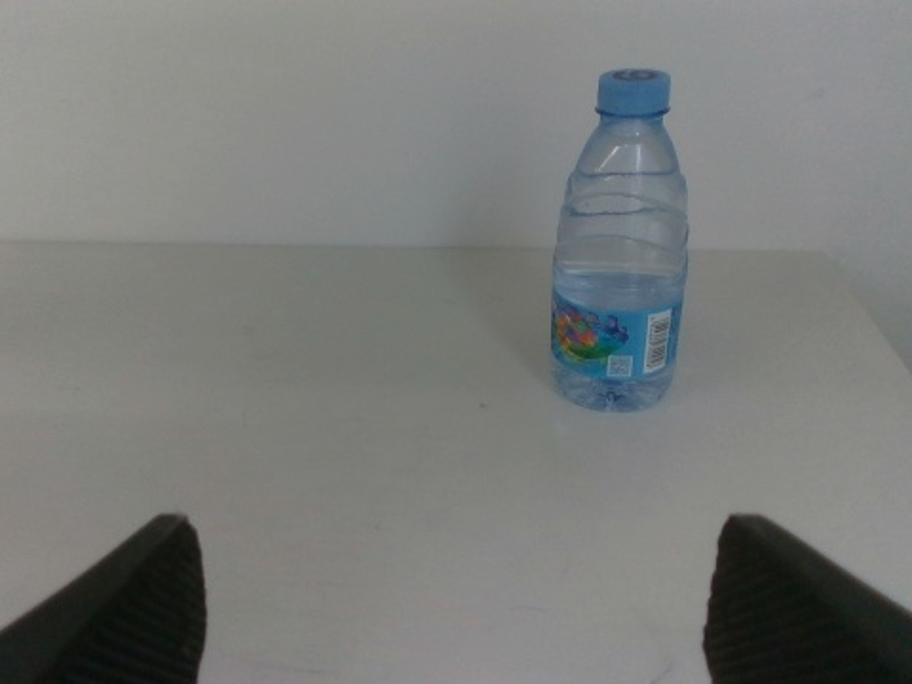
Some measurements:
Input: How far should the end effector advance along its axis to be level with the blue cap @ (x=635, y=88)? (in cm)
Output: 29.0
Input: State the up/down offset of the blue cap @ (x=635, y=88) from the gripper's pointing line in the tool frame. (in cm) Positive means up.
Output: 4.4
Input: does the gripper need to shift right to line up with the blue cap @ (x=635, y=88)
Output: yep
